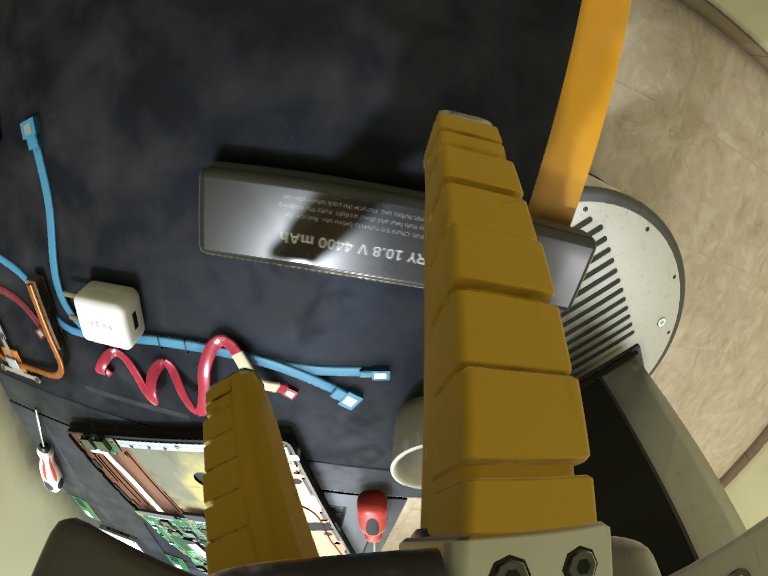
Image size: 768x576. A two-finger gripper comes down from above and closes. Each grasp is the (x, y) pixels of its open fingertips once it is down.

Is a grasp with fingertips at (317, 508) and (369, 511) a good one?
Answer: No

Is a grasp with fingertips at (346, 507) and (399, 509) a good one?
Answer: Yes

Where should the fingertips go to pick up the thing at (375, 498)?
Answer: [[347, 504], [396, 504]]

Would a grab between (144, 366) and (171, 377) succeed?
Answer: Yes

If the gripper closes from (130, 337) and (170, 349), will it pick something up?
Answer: No

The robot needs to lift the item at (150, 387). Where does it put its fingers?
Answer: [[138, 368], [177, 382]]

